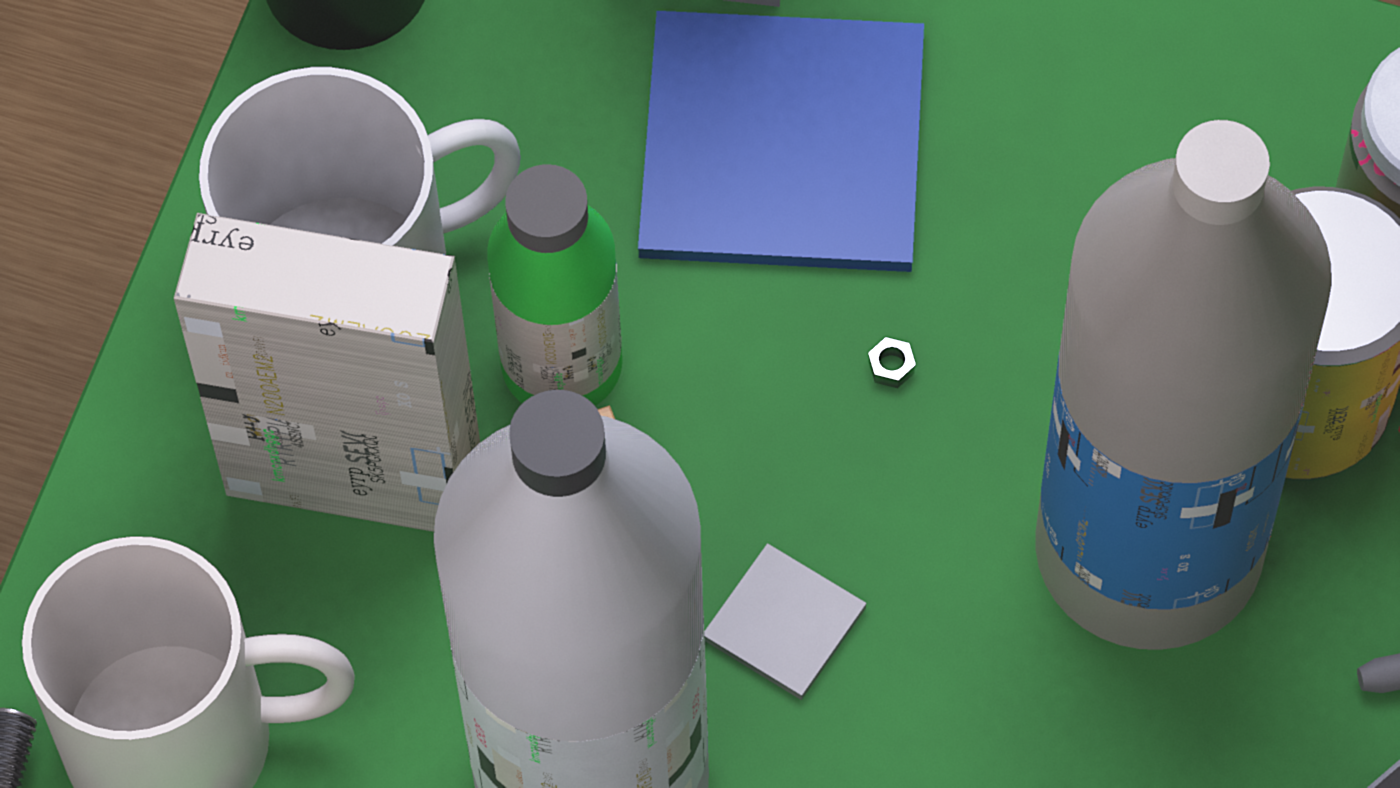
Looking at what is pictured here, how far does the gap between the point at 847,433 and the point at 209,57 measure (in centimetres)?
96.0

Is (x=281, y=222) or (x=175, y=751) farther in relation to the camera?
(x=281, y=222)

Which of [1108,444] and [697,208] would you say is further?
[697,208]

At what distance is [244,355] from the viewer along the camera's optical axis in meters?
1.629

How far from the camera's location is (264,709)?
168.3 cm

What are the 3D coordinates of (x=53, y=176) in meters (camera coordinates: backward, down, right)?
(-2.600, -0.125, -0.372)

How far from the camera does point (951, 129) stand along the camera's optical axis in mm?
1817

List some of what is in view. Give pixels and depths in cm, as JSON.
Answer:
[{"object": "tile", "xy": [782, 141], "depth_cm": 180.6}, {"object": "box", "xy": [328, 368], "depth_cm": 162.5}]

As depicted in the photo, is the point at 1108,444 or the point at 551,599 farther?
the point at 1108,444

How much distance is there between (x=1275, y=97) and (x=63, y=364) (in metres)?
0.943

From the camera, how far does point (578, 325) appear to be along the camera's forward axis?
5.569 feet

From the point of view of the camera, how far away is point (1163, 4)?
1.840 m

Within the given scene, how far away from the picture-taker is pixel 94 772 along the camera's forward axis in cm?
164.3

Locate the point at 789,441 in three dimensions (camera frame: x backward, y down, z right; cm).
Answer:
(-175.9, 1.8, 3.5)

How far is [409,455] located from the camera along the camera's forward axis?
66.23 inches

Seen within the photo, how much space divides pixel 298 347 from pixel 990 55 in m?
0.361

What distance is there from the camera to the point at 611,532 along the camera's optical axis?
4.750 ft

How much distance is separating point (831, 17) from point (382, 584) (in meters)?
0.305
